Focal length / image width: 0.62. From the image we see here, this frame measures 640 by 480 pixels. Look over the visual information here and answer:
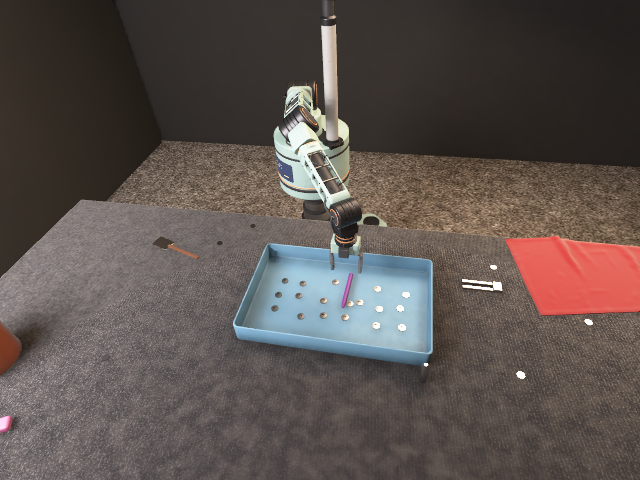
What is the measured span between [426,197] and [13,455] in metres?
2.661

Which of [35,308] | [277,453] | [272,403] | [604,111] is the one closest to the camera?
[277,453]

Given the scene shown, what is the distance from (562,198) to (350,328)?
238.4cm

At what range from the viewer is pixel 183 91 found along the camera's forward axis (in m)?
3.488

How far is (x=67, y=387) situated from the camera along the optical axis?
1.198 meters

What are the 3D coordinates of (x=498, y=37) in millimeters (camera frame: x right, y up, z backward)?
(1205, 1367, -2747)

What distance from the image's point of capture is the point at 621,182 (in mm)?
3020

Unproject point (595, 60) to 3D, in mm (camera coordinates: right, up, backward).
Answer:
(1845, 1202, -2726)

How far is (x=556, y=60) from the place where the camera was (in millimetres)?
2771

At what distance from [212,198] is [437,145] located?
1.871 metres

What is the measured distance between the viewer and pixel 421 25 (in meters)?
2.790

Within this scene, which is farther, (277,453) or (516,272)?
(516,272)

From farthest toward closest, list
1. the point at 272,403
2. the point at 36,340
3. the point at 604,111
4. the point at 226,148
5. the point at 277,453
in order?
the point at 226,148, the point at 604,111, the point at 36,340, the point at 272,403, the point at 277,453

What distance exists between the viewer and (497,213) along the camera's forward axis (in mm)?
2833

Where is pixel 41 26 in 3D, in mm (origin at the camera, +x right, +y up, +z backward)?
(-1707, 1309, -2494)

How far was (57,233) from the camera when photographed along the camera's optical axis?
1.731 m

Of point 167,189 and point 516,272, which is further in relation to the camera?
point 167,189

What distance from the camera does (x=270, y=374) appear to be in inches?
47.03

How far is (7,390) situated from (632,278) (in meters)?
2.018

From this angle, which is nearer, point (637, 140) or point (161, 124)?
point (637, 140)

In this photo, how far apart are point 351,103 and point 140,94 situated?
1804 millimetres

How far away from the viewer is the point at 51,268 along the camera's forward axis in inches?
61.99

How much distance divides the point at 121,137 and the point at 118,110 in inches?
8.20
